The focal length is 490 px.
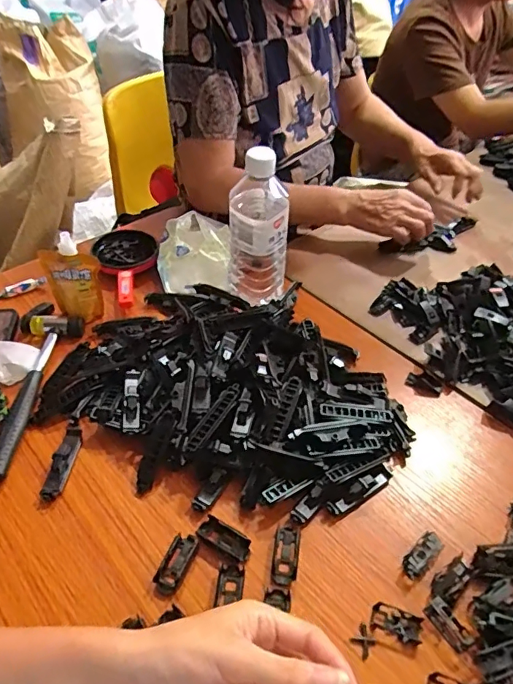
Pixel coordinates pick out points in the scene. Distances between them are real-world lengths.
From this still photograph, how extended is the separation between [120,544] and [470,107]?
47.26 inches

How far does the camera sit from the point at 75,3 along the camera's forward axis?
2.302m

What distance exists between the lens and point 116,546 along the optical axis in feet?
1.394

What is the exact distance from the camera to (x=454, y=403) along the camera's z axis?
0.561 meters

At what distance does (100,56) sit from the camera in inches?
76.26

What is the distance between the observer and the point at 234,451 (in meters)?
0.461

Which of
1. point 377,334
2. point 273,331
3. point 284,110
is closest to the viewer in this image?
point 273,331

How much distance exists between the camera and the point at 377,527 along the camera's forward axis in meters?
0.450

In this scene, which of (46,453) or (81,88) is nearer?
(46,453)

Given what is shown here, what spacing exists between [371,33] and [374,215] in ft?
3.757

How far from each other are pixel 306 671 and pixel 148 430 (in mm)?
281

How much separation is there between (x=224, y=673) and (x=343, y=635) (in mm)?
170

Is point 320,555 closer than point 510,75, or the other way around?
point 320,555

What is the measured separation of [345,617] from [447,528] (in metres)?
0.130

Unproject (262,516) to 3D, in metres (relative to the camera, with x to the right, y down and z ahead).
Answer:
(0.006, 0.162, 0.453)

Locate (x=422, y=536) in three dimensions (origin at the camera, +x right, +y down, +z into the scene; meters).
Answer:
(0.149, 0.174, 0.437)

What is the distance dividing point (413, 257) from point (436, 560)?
0.477 meters

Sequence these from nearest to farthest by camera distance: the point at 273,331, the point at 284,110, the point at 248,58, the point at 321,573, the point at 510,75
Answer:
the point at 321,573, the point at 273,331, the point at 248,58, the point at 284,110, the point at 510,75

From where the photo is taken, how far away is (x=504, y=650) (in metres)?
0.368

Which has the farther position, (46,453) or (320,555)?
(46,453)

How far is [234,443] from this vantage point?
46.0 centimetres

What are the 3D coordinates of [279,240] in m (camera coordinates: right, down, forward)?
(0.027, -0.120, 0.575)

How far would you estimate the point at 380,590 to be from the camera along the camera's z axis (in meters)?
0.411
